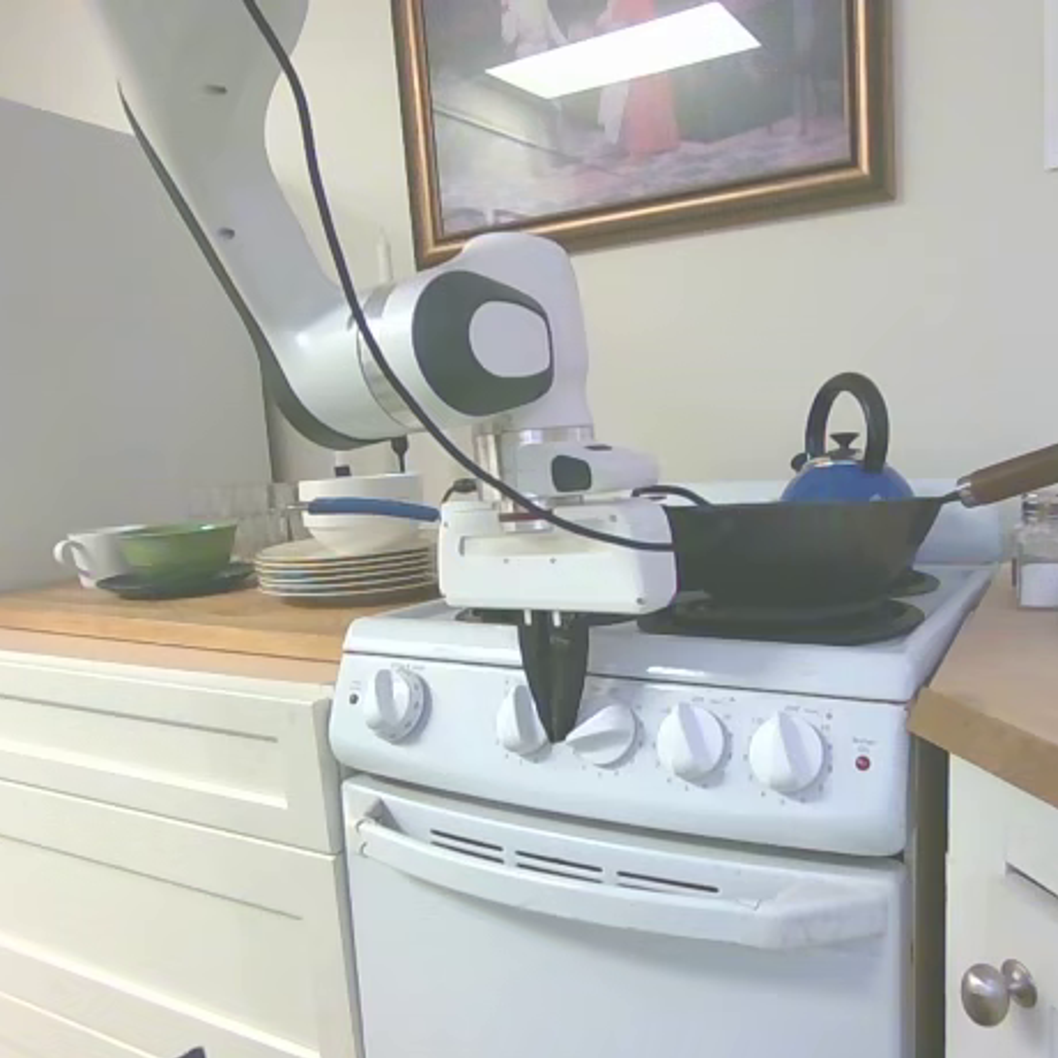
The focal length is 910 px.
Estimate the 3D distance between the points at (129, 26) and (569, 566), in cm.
37.1
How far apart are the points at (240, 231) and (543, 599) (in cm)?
29.4
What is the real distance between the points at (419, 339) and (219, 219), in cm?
13.8
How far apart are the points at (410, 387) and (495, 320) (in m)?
0.063
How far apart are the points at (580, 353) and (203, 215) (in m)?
0.238
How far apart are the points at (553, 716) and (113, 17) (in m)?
0.469
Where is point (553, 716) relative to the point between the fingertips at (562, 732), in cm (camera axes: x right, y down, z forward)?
-0.6, -1.4, -1.2
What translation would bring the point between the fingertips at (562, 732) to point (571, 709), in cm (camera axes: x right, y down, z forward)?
0.7, -1.8, -1.0
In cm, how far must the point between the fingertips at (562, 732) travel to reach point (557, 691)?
3.7
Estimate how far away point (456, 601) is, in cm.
68.9
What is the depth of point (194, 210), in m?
0.518
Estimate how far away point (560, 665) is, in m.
0.641
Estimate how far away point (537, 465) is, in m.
0.595
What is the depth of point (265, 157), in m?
0.538
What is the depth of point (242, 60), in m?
0.441
